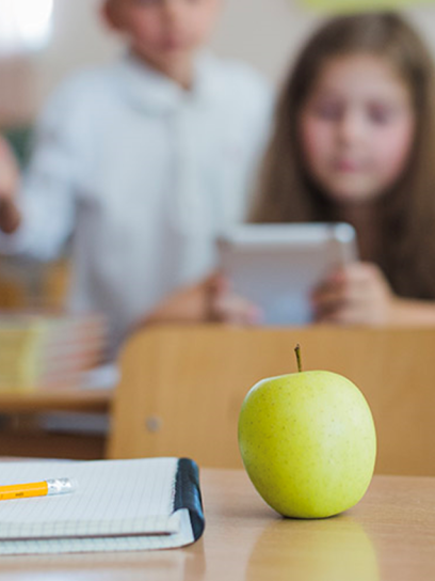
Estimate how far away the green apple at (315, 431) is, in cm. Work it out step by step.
Edge pixels: (300, 344), (300, 519)
Real size ≈ 10.3 cm
Size in the image = 519 - 344 = 175 px
Focal length ≈ 1150 px
Depth = focal length * real size / size in the image = 1150 * 10.3 / 175 = 67.7 cm
